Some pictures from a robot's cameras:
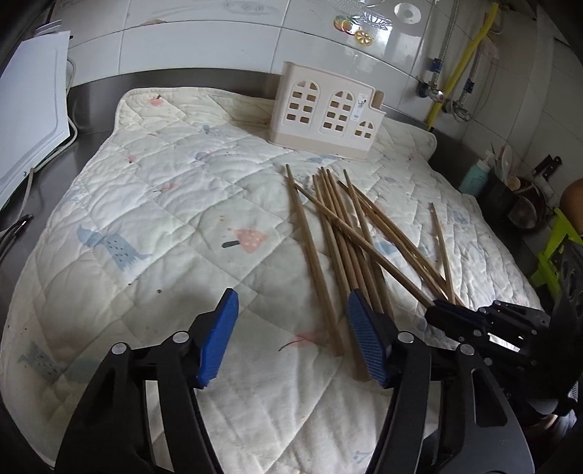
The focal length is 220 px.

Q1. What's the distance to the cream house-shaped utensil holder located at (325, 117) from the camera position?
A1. 32.4cm.

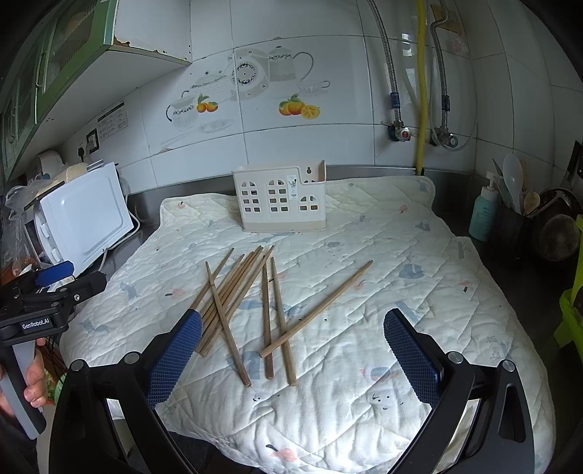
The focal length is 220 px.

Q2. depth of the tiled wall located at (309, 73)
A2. 41.9cm.

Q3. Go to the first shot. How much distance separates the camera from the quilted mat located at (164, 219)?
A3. 17.6cm.

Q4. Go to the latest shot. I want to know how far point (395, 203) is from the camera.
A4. 52.5cm.

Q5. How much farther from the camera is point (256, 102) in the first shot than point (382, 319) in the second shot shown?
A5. 10.6cm.

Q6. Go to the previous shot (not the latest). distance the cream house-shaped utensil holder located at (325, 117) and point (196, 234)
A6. 27.5cm.

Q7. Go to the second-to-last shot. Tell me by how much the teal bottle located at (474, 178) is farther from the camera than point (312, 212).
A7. 23.3cm.

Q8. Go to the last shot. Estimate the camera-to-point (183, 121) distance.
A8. 50.8cm.

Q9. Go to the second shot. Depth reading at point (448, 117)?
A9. 39.9cm.

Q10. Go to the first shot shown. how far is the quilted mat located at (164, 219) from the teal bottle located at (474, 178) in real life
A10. 70.2cm.

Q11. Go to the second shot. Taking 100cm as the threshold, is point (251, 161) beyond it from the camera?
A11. No.

